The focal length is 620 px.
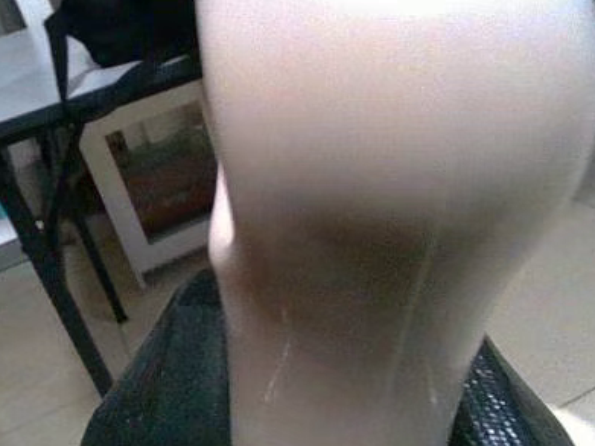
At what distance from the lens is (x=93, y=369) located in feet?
2.71

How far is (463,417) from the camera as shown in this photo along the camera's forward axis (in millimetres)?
62

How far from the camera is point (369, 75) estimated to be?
0.06 meters

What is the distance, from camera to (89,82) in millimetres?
662

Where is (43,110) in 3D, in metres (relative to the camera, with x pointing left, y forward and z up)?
(0.263, 0.631, 0.116)

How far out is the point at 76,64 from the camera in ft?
2.34

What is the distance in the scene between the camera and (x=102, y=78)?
662 millimetres

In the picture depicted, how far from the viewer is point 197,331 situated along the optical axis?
0.215ft

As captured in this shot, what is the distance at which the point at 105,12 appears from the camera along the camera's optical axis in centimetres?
65.0

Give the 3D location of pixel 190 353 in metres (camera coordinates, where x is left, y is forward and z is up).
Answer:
(0.011, 0.063, -0.013)

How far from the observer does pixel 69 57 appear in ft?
2.37
